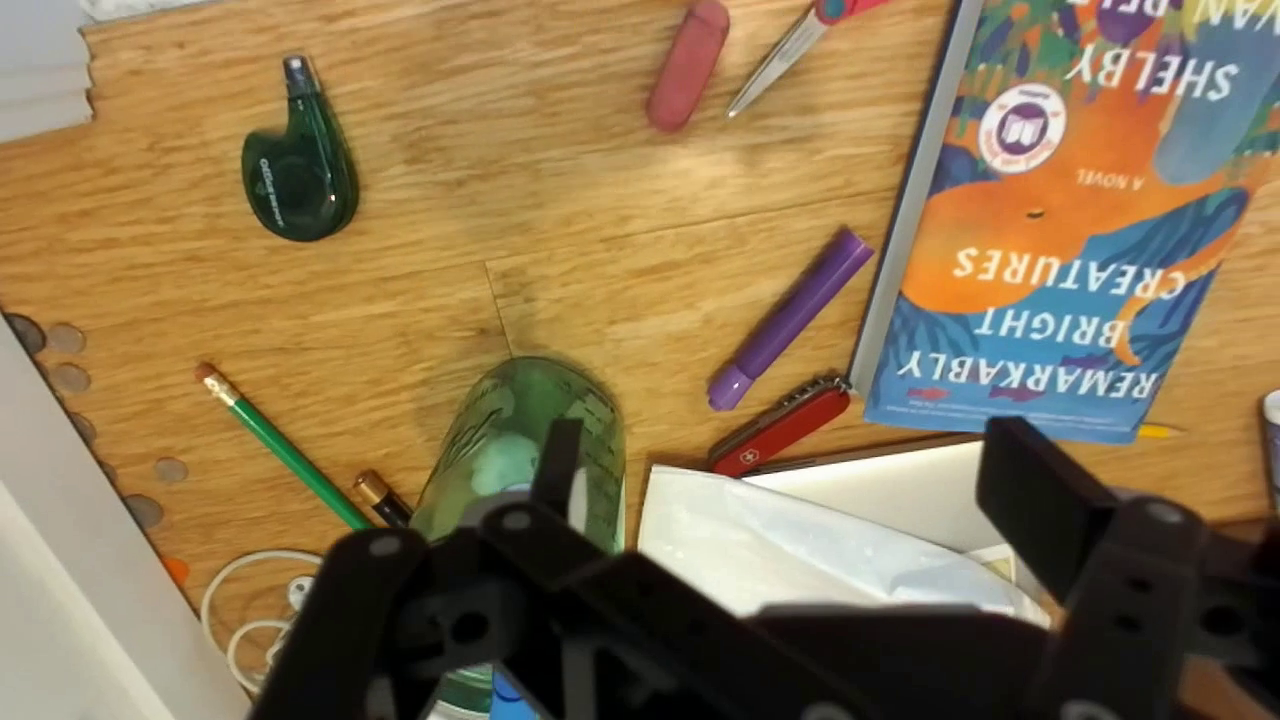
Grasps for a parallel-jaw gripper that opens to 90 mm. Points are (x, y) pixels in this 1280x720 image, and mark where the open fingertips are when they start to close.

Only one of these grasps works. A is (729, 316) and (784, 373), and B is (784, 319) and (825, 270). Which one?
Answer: A

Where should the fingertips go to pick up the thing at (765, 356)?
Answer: [[753, 303], [806, 340]]

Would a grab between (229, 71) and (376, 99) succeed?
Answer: No

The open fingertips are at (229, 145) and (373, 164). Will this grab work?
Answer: Yes

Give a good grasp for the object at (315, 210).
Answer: [[224, 151], [372, 150]]

